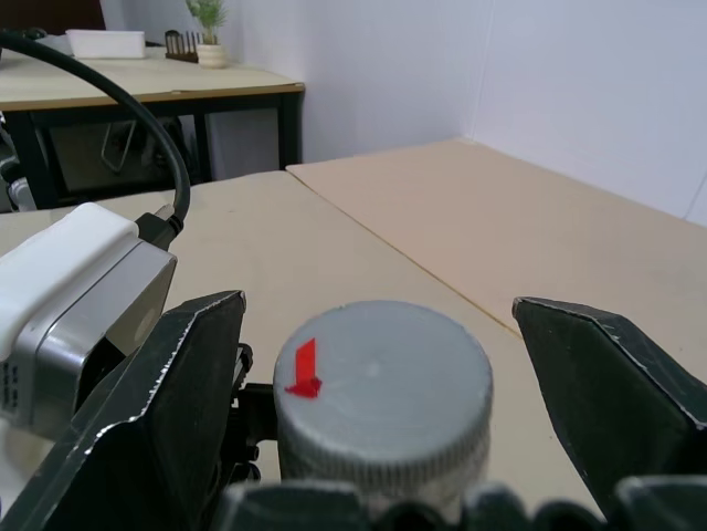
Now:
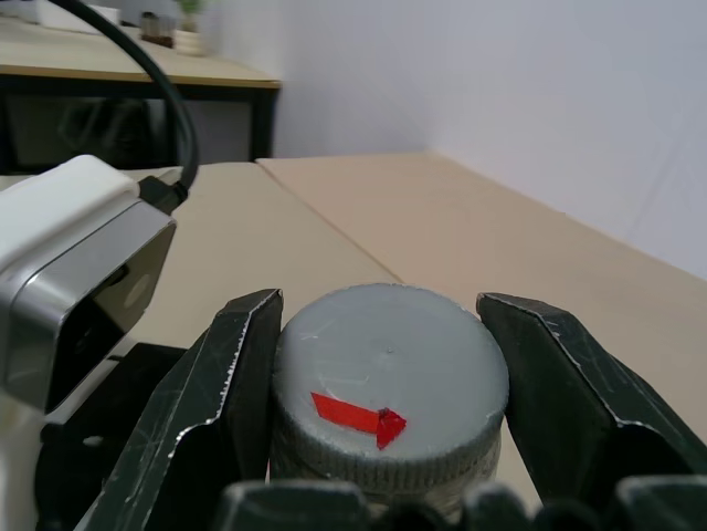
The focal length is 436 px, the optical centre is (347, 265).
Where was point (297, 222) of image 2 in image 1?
[327, 229]
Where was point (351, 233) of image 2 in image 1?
[383, 236]
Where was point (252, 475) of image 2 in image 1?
on the gripper
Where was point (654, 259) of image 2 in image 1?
out of view
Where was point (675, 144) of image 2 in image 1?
out of view
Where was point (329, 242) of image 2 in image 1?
[361, 247]
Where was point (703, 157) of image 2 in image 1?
out of view
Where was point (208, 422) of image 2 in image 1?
on the gripper
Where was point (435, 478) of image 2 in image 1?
on the gripper
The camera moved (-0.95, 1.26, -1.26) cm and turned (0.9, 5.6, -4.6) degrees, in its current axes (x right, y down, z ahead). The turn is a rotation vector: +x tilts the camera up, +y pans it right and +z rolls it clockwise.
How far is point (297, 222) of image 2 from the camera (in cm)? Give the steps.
Same point in image 1: (327, 229)
Lens distortion: small
Without the rotation = (327, 229) rotated by (-0.9, -5.6, 4.6) degrees = (287, 232)
Disparity in x = 287 - 297 = -10 px
Pixels from centre = 287 - 347 = -60 px
Depth = (focal length * move right - pixels from centre * move ahead) / disparity = (436 * (-0.95) - (-60) * (-1.26)) / (-10) = (-414.2 - 75.6) / (-10) = -489.8 / (-10) = 49.0 cm
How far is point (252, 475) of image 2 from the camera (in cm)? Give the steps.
Same point in image 1: it moves with the camera, so can't triangulate
Depth ≈ 6.7 cm
